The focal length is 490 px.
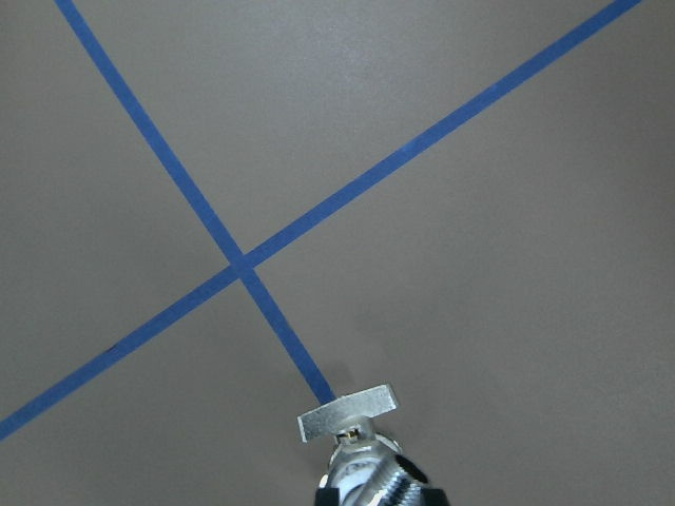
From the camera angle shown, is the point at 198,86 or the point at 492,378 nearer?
the point at 492,378

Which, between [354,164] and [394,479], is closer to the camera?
[394,479]

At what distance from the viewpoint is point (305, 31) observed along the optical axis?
31.6 cm

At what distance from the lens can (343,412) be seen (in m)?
0.241

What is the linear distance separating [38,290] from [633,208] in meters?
0.366

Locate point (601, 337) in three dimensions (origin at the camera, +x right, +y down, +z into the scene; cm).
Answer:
(15.1, 5.0, 27.8)

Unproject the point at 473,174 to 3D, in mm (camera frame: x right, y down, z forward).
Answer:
(82, -47, 296)

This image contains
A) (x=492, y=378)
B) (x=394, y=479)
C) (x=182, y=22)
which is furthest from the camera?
(x=182, y=22)

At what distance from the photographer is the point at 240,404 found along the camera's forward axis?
287 millimetres

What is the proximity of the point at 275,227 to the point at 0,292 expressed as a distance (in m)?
0.179

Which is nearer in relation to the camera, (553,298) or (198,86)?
(553,298)

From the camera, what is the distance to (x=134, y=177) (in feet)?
1.018

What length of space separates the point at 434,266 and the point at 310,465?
0.136m

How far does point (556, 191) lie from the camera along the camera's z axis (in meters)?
0.291

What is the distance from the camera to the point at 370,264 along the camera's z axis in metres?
0.293

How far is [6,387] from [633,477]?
37.0 centimetres

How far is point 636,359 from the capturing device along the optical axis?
27.5cm

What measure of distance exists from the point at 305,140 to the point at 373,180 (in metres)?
0.051

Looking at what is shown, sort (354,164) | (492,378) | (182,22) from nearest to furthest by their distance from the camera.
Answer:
(492,378), (354,164), (182,22)

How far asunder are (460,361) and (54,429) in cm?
24.6

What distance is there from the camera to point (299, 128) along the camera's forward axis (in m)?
0.307

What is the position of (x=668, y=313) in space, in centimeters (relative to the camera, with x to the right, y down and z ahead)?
(18.9, 3.6, 27.7)

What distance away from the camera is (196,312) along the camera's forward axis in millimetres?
296
